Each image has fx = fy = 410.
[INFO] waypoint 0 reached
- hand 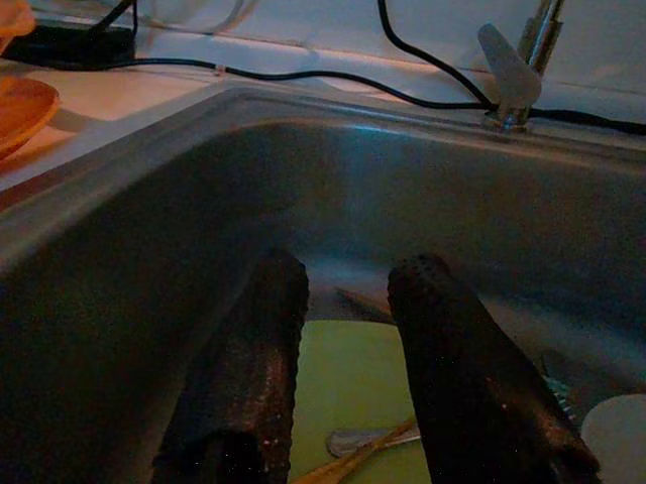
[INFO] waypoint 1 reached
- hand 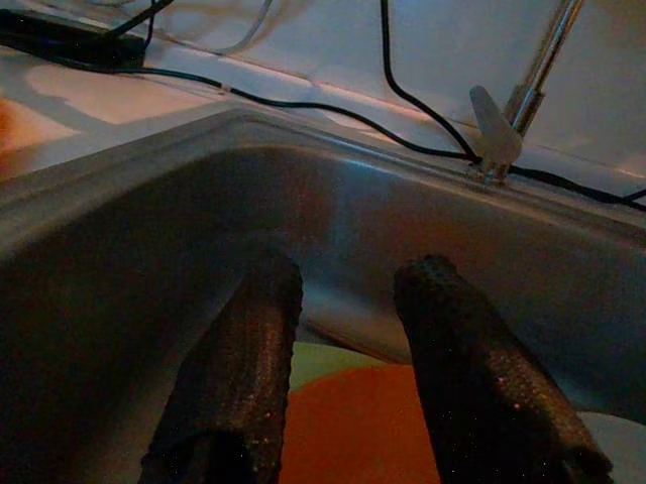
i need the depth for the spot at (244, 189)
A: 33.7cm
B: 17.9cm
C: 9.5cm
A

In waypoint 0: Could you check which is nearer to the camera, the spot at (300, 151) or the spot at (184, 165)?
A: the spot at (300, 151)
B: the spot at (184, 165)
B

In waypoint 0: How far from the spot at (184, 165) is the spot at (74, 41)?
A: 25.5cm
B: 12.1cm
A

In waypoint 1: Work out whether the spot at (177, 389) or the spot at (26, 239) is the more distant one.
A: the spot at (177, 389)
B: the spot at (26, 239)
B

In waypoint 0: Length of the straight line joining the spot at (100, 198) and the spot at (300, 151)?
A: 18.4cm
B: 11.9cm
A

